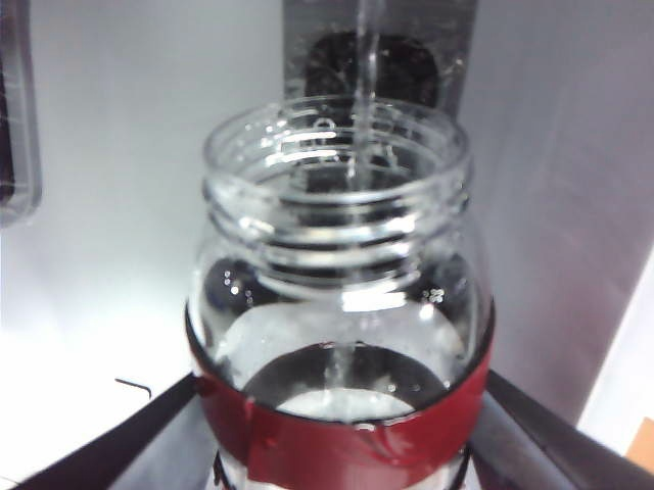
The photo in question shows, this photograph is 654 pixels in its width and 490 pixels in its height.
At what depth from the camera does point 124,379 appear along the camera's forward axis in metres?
0.220

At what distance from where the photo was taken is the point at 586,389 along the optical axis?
113 mm

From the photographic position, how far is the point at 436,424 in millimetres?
54

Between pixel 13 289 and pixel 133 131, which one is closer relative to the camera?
pixel 133 131

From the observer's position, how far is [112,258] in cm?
18.4

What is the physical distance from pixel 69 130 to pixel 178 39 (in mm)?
53

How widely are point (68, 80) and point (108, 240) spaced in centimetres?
5.9

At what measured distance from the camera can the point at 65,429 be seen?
0.228 metres

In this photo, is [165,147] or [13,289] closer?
[165,147]

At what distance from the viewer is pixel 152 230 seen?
17.2 centimetres

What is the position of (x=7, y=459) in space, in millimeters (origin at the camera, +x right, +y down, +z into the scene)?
(-147, 98, 209)

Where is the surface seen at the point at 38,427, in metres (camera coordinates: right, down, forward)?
(-0.143, 0.089, 0.226)

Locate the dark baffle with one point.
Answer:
(403,69)

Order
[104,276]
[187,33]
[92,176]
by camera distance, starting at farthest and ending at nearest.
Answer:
[104,276], [92,176], [187,33]

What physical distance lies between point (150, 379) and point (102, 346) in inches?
1.03

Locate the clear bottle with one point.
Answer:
[337, 307]

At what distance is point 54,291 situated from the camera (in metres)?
0.203

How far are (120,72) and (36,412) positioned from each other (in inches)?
7.07

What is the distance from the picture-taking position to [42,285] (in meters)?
0.203
